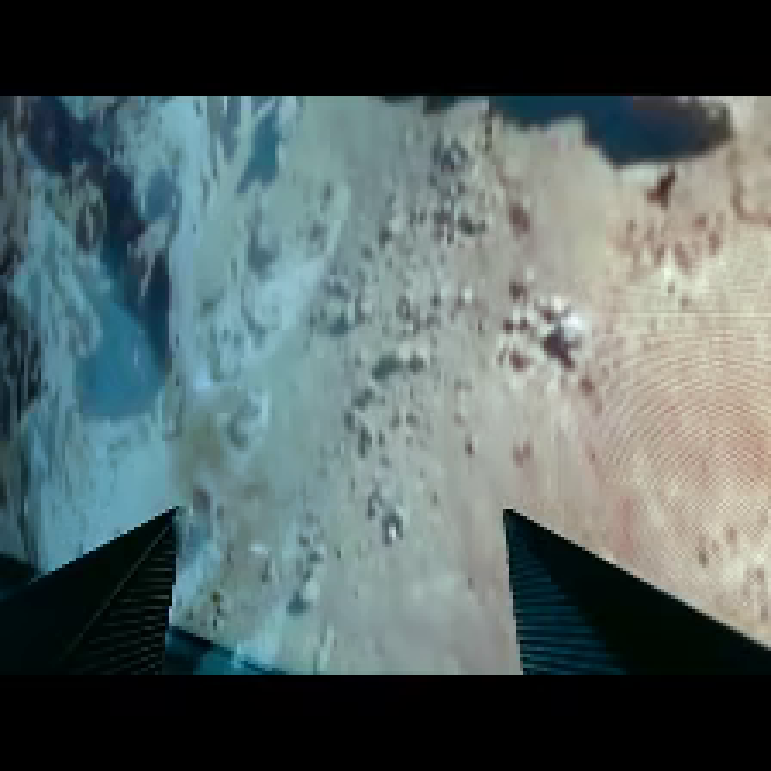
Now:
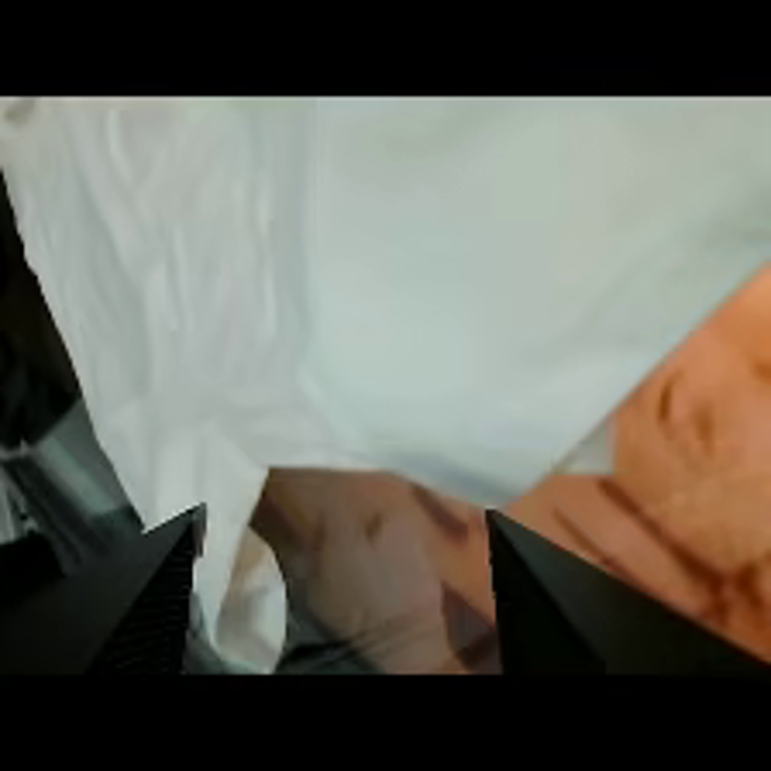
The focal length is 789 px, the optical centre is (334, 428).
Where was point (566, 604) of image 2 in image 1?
on the gripper
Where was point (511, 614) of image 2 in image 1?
on the gripper
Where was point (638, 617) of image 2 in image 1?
on the gripper
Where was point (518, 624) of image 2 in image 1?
on the gripper
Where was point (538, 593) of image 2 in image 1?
on the gripper
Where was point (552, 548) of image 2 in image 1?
on the gripper
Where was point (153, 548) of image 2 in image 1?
on the gripper
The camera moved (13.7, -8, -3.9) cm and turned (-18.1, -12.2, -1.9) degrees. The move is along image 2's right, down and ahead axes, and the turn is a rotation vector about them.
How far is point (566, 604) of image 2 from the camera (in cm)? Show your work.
Same point in image 1: it moves with the camera, so can't triangulate
Depth ~ 13.9 cm
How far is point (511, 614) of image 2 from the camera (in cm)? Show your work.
Same point in image 1: it moves with the camera, so can't triangulate
Depth ~ 17.3 cm
